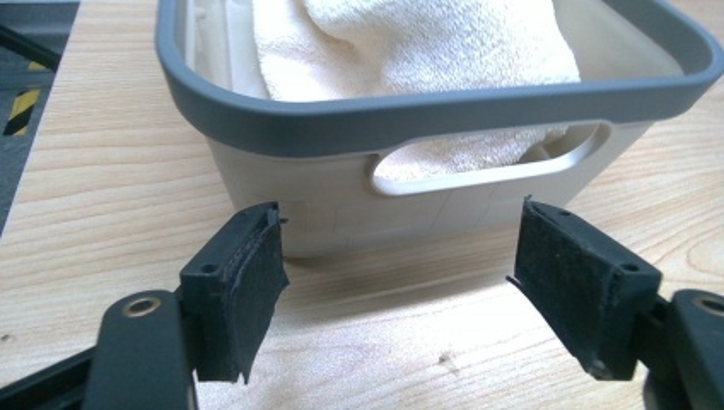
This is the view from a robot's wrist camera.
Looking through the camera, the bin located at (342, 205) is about five inches away.
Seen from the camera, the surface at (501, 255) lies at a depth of seven inches.
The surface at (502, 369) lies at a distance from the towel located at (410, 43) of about five inches.
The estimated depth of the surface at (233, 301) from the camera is three inches.
